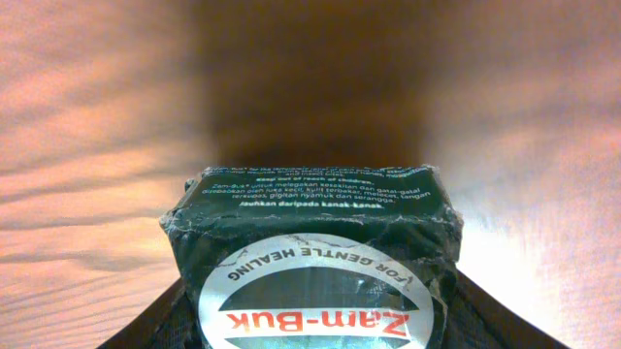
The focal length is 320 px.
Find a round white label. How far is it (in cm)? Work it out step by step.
Position in the image: (278, 262)
Edge pixels: (201, 291), (428, 291)
Size in pixels = 428 − 201 = 227 px
Physical size ≈ 4.7 cm
Distance from the camera = focal length × physical size ÷ size in pixels = 320 × 4.7 ÷ 227 = 6.6 cm
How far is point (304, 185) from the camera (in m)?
0.07
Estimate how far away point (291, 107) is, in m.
0.10
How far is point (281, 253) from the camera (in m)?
0.06
